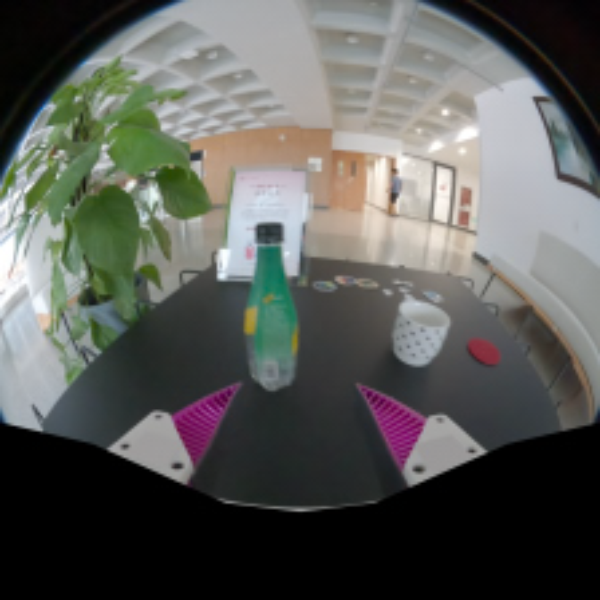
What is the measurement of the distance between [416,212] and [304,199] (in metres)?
7.984

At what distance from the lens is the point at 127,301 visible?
49.9cm

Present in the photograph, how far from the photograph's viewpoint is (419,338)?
1.038 ft

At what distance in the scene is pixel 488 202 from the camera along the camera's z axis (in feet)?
7.661

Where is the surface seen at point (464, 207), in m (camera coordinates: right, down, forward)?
(6.090, -3.400, 6.556)

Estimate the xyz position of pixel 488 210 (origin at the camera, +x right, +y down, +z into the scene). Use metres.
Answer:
(2.768, -1.308, 2.369)

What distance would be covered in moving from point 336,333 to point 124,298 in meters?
0.542

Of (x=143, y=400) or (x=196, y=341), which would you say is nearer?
(x=143, y=400)

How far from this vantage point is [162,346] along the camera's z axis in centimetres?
35.3

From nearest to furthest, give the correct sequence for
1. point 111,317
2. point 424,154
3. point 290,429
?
point 290,429
point 111,317
point 424,154

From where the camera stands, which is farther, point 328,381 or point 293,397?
point 328,381

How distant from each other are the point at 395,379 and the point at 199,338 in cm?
33.3

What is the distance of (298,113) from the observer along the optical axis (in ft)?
15.067

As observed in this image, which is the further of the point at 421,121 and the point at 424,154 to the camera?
the point at 424,154

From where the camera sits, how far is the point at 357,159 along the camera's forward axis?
6549 millimetres

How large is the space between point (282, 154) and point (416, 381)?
7931 millimetres

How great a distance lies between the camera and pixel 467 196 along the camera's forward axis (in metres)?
6.319

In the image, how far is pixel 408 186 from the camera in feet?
22.004

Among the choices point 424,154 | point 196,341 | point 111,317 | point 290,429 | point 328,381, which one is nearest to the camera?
point 290,429

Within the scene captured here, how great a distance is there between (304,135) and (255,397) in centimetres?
800.8

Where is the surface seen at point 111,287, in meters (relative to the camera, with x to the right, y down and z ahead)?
(-0.487, -0.029, 0.452)

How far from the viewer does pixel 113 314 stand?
534 mm

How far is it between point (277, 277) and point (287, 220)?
0.393 metres
